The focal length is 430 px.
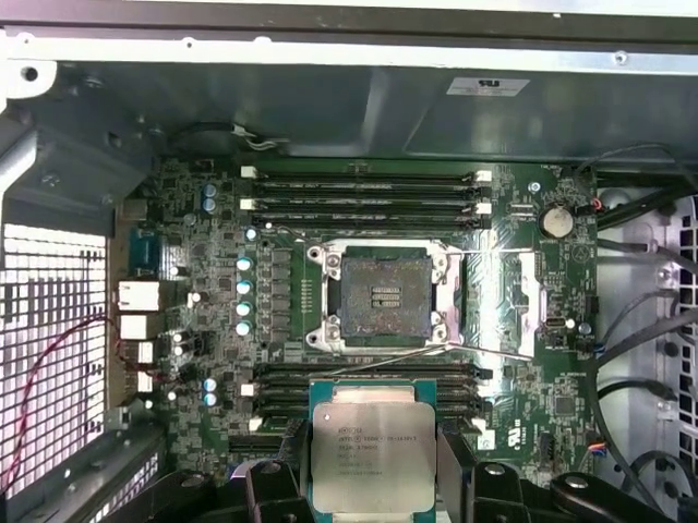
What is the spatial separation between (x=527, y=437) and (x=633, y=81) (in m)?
0.227

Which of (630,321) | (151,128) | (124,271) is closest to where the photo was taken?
(151,128)

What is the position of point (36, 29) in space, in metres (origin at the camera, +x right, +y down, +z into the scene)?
(-0.096, -0.073, 0.132)

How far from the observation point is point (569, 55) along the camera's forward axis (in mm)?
137

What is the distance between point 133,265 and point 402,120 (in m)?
0.185

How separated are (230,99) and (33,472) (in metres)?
0.184

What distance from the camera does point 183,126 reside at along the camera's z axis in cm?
22.7

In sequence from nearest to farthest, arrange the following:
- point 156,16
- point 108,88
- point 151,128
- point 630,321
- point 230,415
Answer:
point 156,16 < point 108,88 < point 151,128 < point 230,415 < point 630,321

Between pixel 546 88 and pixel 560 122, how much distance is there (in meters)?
0.047

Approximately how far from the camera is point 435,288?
28.4cm

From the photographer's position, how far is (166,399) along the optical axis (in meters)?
0.279

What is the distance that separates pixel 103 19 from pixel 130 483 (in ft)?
0.725

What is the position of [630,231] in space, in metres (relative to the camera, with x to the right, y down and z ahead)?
(0.203, -0.026, 0.307)

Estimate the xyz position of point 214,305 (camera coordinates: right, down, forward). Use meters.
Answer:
(-0.087, 0.025, 0.282)

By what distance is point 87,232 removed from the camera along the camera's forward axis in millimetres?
224

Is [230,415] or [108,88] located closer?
[108,88]

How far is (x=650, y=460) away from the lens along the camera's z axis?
0.276 m

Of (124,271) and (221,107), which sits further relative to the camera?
(124,271)

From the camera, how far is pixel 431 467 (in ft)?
0.488

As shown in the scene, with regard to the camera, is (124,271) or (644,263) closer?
(124,271)

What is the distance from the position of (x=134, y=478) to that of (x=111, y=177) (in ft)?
0.533

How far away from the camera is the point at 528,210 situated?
289 mm

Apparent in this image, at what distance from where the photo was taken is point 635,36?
5.40 inches
